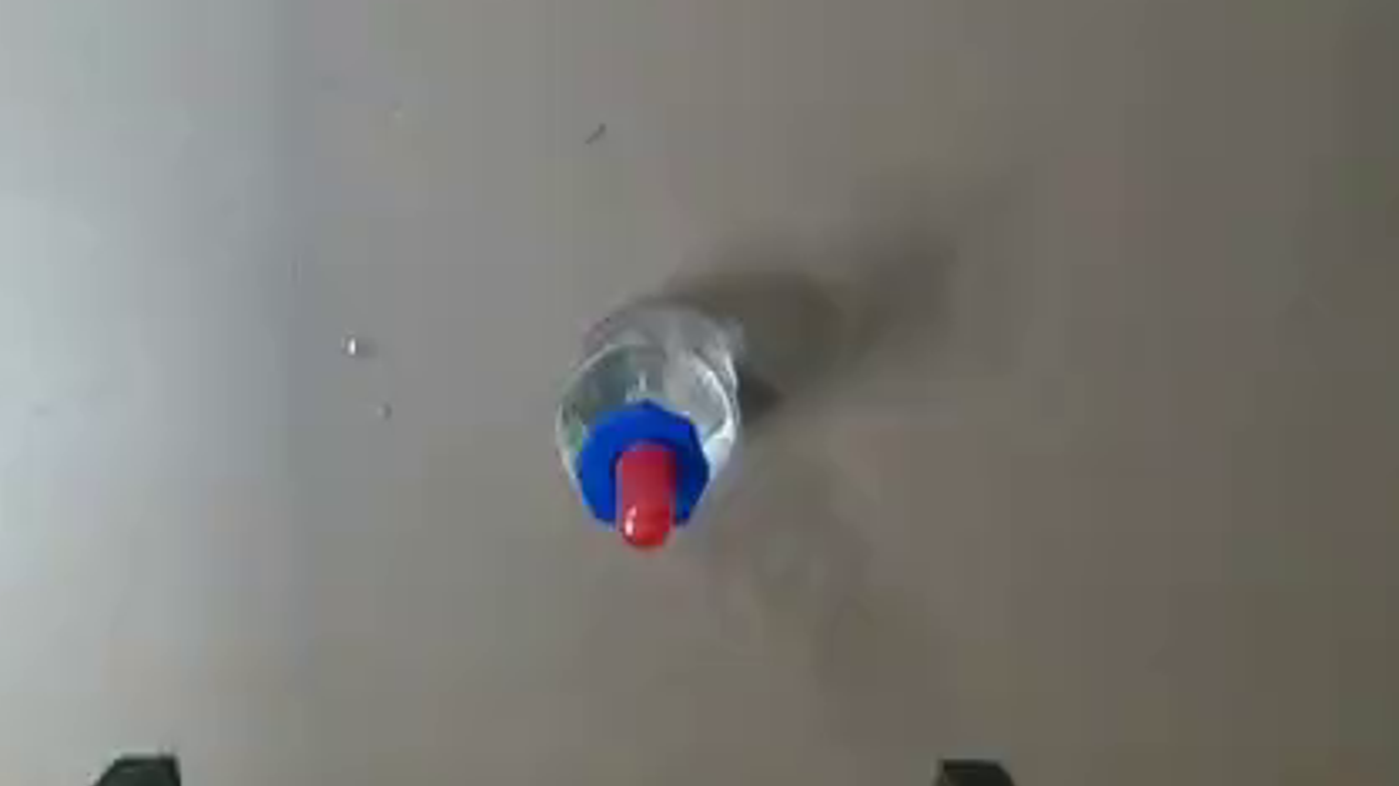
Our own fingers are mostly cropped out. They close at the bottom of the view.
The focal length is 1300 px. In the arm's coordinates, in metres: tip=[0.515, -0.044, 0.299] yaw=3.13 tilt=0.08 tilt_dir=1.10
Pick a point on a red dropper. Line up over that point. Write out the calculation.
Red dropper: pixel (647, 476)
Spot straight below the gripper: (644, 347)
Error right in the picture ≈ 0.003 m
Error up in the picture ≈ -0.021 m
Picture right, in the arm's axes = (cos(yaw), sin(yaw)) = (cos(3.13), sin(3.13)) = (-1.000, 0.012)
Picture up, in the arm's axes = (-sin(yaw), cos(yaw)) = (-0.012, -1.000)
Move = error right × picture right + error up × picture up = 0.003 × (-1.000, 0.012) + (-0.021) × (-0.012, -1.000) = (-0.003, 0.021) m
New position = tip + move = (0.515, -0.044) + (-0.003, 0.021) = (0.512, -0.023) m
Length of the move = √((-0.003)² + 0.021²) = 0.021 m
Lined up before the move (within 0.02 m)? 0.021 ≥ 0.02, so no
